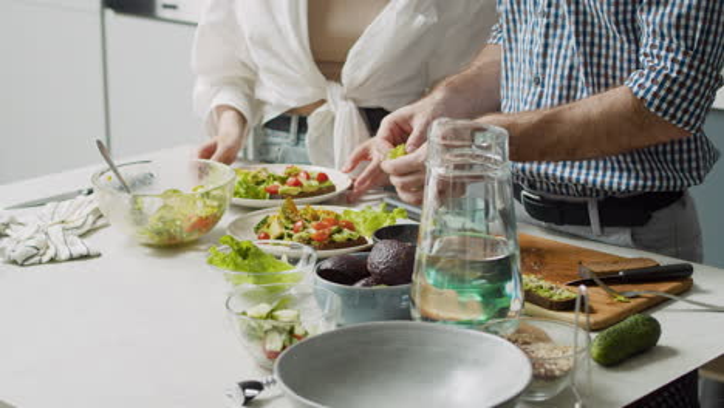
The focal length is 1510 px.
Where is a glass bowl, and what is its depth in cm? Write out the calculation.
Position in the image: (166, 198)
Endpoints: (98, 203), (231, 195)
Apparent size = √((231 − 98)² + (203 − 195)²) = 133 px
Physical size ≈ 20.4 cm
Distance from the camera = focal length × physical size ÷ apparent size = 1510 × 20.4 ÷ 133 = 231.6 cm
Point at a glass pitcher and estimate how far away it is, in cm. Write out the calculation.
Position in the image: (466, 229)
Endpoints: (466, 325), (467, 121)
Apparent size = √((467 − 466)² + (325 − 121)²) = 204 px
Physical size ≈ 25.0 cm
Distance from the camera = focal length × physical size ÷ apparent size = 1510 × 25.0 ÷ 204 = 185.0 cm
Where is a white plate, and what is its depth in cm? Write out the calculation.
Position in the image: (256, 217)
Endpoints: (229, 223), (413, 221)
Apparent size = √((413 − 229)² + (223 − 221)²) = 184 px
Physical size ≈ 29.0 cm
Distance from the camera = focal length × physical size ÷ apparent size = 1510 × 29.0 ÷ 184 = 238.0 cm
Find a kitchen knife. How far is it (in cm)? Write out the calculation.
Position in the image: (642, 274)
Endpoints: (565, 283), (692, 269)
Apparent size = √((692 − 565)² + (283 − 269)²) = 128 px
Physical size ≈ 18.0 cm
Distance from the camera = focal length × physical size ÷ apparent size = 1510 × 18.0 ÷ 128 = 212.3 cm
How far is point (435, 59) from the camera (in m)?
2.97
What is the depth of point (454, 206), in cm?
185.6
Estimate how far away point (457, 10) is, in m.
2.92
